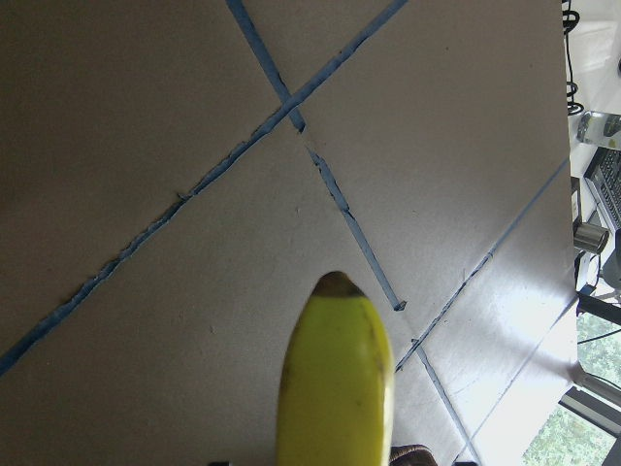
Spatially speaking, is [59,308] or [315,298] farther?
[59,308]

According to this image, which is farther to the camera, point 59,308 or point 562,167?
point 562,167

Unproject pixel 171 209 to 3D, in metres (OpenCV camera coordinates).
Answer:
(-0.099, -0.019, 0.320)

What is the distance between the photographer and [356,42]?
14.73 inches

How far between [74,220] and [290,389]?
21.1 cm

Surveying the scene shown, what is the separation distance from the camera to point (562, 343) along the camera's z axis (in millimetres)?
1059

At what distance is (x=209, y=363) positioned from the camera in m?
0.391

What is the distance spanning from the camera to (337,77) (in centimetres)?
37.4

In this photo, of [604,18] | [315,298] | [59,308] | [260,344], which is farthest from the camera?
[604,18]

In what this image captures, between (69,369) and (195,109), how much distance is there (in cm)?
20.0

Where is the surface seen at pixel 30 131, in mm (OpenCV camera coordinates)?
(-156, -58, 251)

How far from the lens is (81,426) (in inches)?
13.13

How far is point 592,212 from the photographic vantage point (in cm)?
116.9

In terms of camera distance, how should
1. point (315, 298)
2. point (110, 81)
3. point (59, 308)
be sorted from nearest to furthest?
point (315, 298) → point (110, 81) → point (59, 308)

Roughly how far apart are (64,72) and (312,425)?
235 mm

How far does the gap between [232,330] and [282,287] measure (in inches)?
2.33

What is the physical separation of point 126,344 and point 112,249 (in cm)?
7.7

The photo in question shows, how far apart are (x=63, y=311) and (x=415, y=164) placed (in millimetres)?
353

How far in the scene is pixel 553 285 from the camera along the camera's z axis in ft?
2.911

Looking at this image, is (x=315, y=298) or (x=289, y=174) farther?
(x=289, y=174)

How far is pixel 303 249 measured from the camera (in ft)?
1.368

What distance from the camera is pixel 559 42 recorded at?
585 mm

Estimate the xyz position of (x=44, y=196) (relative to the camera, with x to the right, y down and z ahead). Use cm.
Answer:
(-15.7, -2.3, 26.6)
